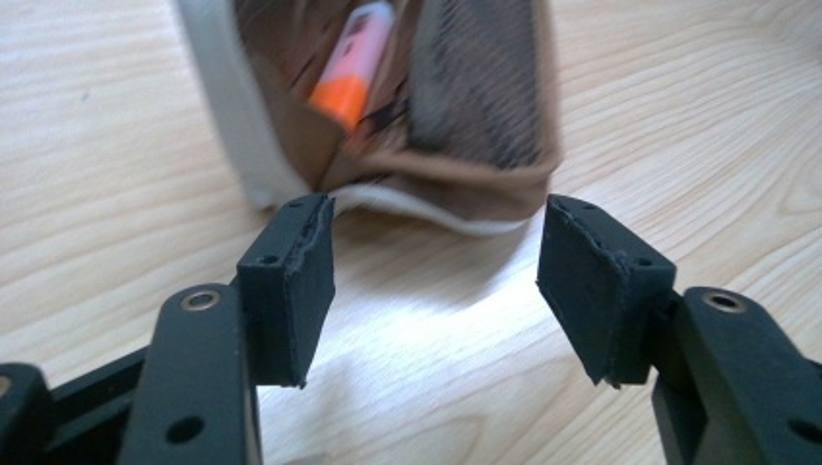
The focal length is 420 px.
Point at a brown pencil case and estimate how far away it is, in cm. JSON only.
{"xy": [446, 157], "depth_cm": 13.2}
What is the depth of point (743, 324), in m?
0.065
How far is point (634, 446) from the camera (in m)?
0.131
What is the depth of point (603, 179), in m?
0.199
